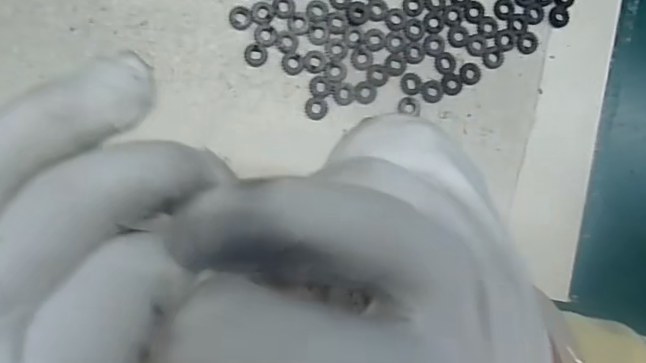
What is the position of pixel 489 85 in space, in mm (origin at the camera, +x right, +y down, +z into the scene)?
(80, -47, 254)

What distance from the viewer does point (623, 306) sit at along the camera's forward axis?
0.903 ft

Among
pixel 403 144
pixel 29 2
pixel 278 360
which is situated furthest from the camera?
pixel 29 2

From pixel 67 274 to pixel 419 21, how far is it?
0.193m

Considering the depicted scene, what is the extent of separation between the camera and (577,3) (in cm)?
25.8

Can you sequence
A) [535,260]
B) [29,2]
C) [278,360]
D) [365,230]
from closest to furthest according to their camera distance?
[278,360] < [365,230] < [29,2] < [535,260]

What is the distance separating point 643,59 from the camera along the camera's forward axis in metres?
0.268

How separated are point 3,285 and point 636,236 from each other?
282mm

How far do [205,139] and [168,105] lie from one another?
0.072 ft

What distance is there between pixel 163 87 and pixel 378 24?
0.337 feet

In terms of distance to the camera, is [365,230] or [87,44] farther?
[87,44]

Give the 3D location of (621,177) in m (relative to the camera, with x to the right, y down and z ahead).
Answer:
(0.151, -0.003, 0.271)

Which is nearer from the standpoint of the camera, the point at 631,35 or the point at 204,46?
the point at 204,46

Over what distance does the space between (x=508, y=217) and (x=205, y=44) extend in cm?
16.6

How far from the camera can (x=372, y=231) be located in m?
0.113

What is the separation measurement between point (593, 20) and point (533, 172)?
0.269 ft

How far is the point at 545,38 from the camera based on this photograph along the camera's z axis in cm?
25.7

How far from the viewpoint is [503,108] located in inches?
10.09

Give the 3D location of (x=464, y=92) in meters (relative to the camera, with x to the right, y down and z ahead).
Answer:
(0.068, -0.043, 0.252)

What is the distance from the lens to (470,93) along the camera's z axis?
252 millimetres

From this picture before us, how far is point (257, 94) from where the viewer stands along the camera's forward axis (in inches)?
9.24

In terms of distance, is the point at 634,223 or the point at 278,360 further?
the point at 634,223

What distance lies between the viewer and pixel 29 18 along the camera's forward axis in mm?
215
